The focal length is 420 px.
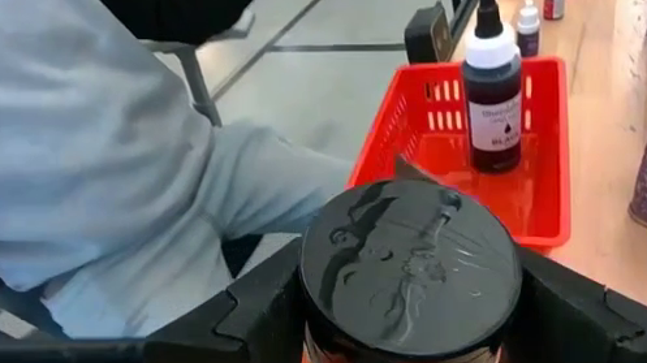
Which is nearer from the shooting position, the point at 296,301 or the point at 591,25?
the point at 296,301

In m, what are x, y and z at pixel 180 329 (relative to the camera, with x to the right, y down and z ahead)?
(-0.021, 0.022, 0.063)

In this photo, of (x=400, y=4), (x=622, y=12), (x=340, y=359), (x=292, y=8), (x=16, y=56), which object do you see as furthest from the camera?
(x=292, y=8)

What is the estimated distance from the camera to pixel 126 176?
0.59 meters

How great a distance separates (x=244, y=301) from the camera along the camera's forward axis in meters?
0.07

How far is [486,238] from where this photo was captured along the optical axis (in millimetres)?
85

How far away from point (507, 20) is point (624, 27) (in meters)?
0.11

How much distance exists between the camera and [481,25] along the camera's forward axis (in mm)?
224

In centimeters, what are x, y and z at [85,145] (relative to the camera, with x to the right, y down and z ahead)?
(-29.9, -4.6, 55.3)

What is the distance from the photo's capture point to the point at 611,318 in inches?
2.39

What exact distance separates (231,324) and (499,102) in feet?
0.74

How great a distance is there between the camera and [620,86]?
30.7cm

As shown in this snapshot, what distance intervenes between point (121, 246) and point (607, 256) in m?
0.59

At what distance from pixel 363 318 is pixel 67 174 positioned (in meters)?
0.57

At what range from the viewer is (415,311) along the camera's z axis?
0.242ft

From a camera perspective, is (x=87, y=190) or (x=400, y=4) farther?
(x=400, y=4)

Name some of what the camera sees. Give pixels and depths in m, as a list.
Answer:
- black lid [409, 276]: 0.079 m
- black-capped bottle [494, 90]: 0.238 m

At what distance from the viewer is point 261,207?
684 millimetres
